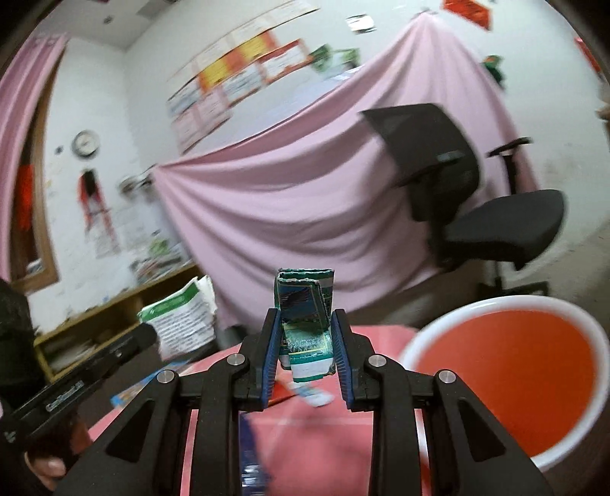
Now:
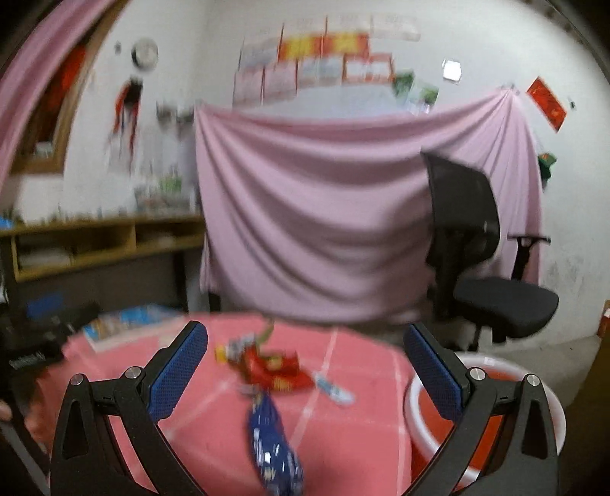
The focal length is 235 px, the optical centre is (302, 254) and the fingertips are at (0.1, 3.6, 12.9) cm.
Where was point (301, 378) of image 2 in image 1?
[279, 389]
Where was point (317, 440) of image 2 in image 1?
[289, 449]
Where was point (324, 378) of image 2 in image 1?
[303, 384]
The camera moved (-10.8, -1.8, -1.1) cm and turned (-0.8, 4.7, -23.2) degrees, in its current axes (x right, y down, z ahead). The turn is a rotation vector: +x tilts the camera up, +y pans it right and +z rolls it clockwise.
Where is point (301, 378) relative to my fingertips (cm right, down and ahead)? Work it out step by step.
In image 1: (279, 389)
Lens distortion: too large to triangulate
Estimated depth ≈ 25.0 cm
Right of the camera ≈ -0.1 cm
Down from the camera ≈ 14.6 cm
From the fingertips = (right, down, depth) - fingertips = (-0.1, 14.6, 25.0) - (0.1, 3.6, 12.9) = (-0.2, 11.0, 12.1) cm
Would the fingertips close on that exact spot? no
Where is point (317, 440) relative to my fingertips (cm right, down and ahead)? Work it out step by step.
In image 1: (289, 449)
Lens distortion: too large to triangulate
Estimated depth ≈ 16.9 cm
Right of the camera ≈ 1.4 cm
Down from the camera ≈ 17.4 cm
From the fingertips = (right, down, depth) - fingertips = (1.4, 17.4, 16.9) - (0.1, 3.6, 12.9) = (1.3, 13.8, 4.0) cm
Would the fingertips close on that exact spot? no
